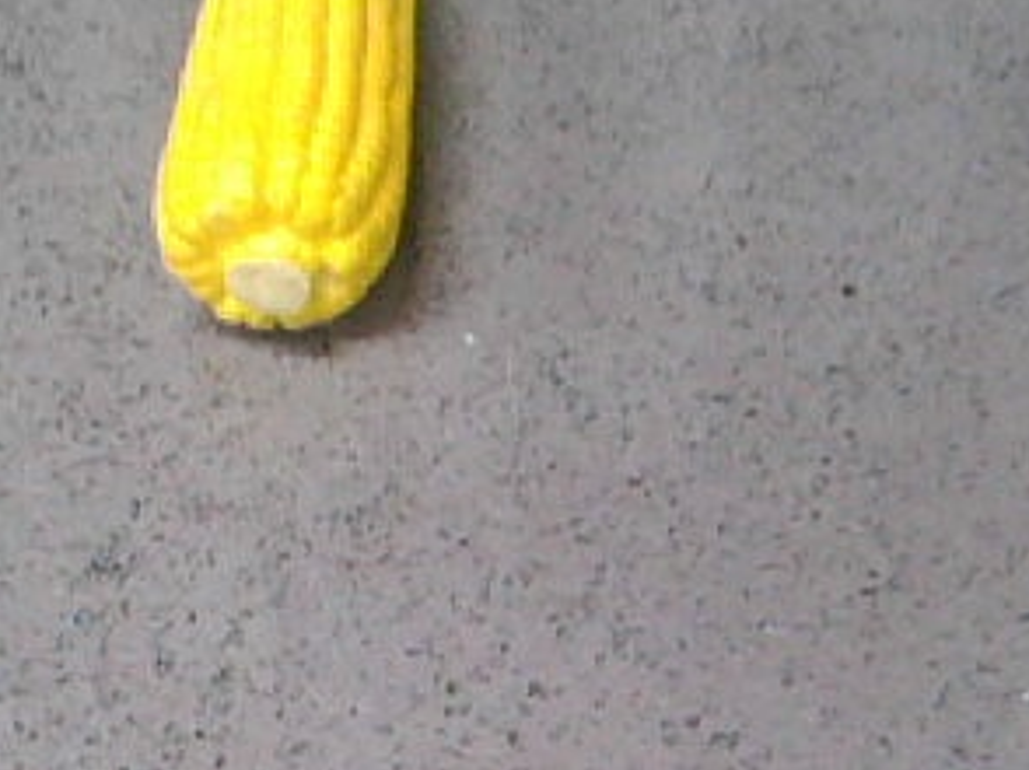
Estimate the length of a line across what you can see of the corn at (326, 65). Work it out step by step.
Real span ~ 4.8 cm
Edge pixels: (190, 43), (411, 80)
Span in pixels = sqrt((411 - 190)**2 + (80 - 43)**2) = 224 px
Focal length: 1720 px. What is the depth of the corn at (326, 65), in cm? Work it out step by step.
Distance = focal length * real span / span in pixels = 1720 * 4.8 / 224 = 36.9 cm
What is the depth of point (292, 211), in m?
0.341
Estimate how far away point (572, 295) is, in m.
0.378
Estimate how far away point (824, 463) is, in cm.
34.5
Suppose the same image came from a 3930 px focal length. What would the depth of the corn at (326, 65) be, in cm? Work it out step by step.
Distance = focal length * real span / span in pixels = 3930 * 4.8 / 224 = 84.2 cm
